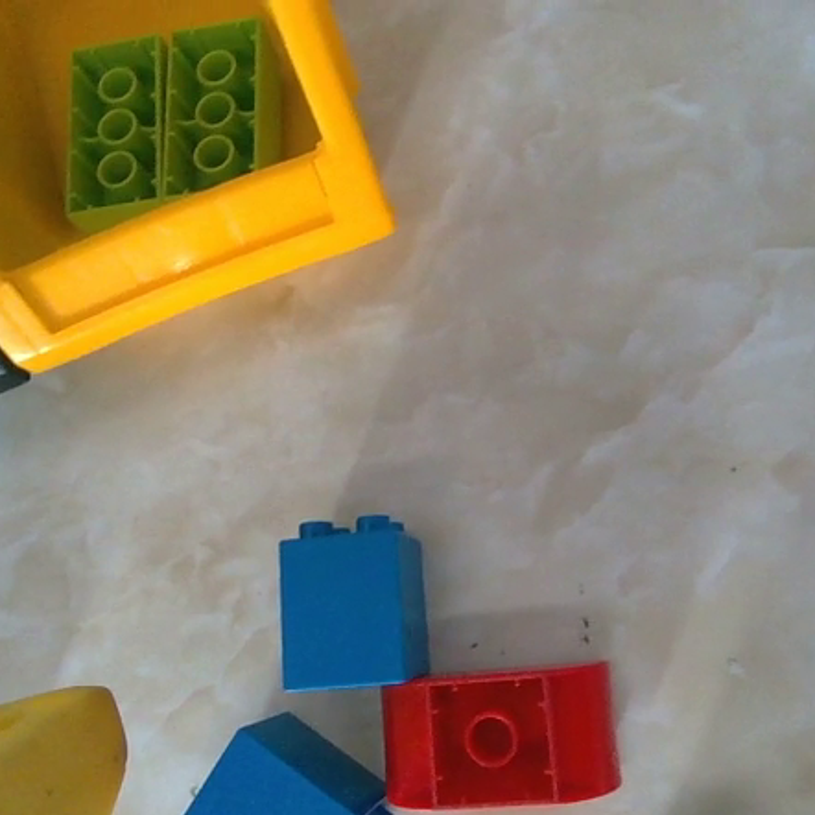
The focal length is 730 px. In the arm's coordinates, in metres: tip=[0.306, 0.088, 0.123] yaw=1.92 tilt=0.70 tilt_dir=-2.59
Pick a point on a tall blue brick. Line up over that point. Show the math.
Tall blue brick: pixel (351, 605)
Where the gripper would land: (539, 674)
Offset right in the image ≈ -0.046 m
Offset up in the image ≈ 0.017 m
Image right, in the arm's axes = (cos(yaw), sin(yaw)) = (cos(1.92), sin(1.92)) = (-0.342, 0.940)
Image up, in the arm's axes = (-sin(yaw), cos(yaw)) = (-0.940, -0.342)
Move = offset right · image right + offset up · image up = -0.046 · (-0.342, 0.940) + 0.017 · (-0.940, -0.342) = (0.000, -0.049) m
New position = tip + move = (0.306, 0.088) + (0.000, -0.049) = (0.306, 0.039) m
Distance to move = √(0.000² + (-0.049)²) = 0.049 m
Lined up before moving (within 0.02 m)? 0.049 ≥ 0.02, so no
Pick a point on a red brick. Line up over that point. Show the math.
Red brick: pixel (498, 740)
Where the gripper would land: (539, 674)
Offset right in the image ≈ -0.010 m
Offset up in the image ≈ -0.016 m
Image right, in the arm's axes = (cos(yaw), sin(yaw)) = (cos(1.92), sin(1.92)) = (-0.342, 0.940)
Image up, in the arm's axes = (-sin(yaw), cos(yaw)) = (-0.940, -0.342)
Move = offset right · image right + offset up · image up = -0.010 · (-0.342, 0.940) + (-0.016) · (-0.940, -0.342) = (0.018, -0.004) m
New position = tip + move = (0.306, 0.088) + (0.018, -0.004) = (0.324, 0.084) m
Distance to move = √(0.018² + (-0.004)²) = 0.018 m
Lined up before moving (within 0.02 m)? 0.018 < 0.02, so yes
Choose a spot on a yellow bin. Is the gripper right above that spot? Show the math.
Yellow bin: pixel (183, 242)
Where the gripper would land: (539, 674)
Offset right in the image ≈ -0.095 m
Offset up in the image ≈ 0.118 m
Image right, in the arm's axes = (cos(yaw), sin(yaw)) = (cos(1.92), sin(1.92)) = (-0.342, 0.940)
Image up, in the arm's axes = (-sin(yaw), cos(yaw)) = (-0.940, -0.342)
Move = offset right · image right + offset up · image up = -0.095 · (-0.342, 0.940) + 0.118 · (-0.940, -0.342) = (-0.078, -0.130) m
New position = tip + move = (0.306, 0.088) + (-0.078, -0.130) = (0.228, -0.042) m
Distance to move = √((-0.078)² + (-0.130)²) = 0.152 m
Lined up (within 0.02 m)? 0.152 ≥ 0.02, so no
